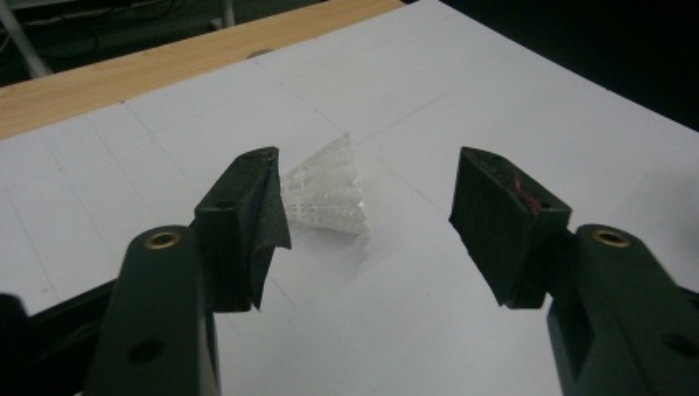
The picture puts the surface at column 569, row 315 at a depth of 0.072 metres.
Of the white shuttlecock at column 325, row 192 and the surface at column 439, row 113, the one nearer the lens is the white shuttlecock at column 325, row 192.
The surface at column 201, row 231 sits 0.076 metres from the camera.
The surface at column 338, row 258 has a depth from the camera of 0.219 metres.
Seen from the camera, the surface at column 96, row 144 lies at a depth of 0.255 metres.
The distance from the camera to the surface at column 600, row 131 comes out to 0.330 metres.
In camera coordinates, the surface at column 183, row 205 has a depth of 0.230 metres.
A straight line from the white shuttlecock at column 325, row 192 to the surface at column 338, row 258 would be 0.048 metres long.
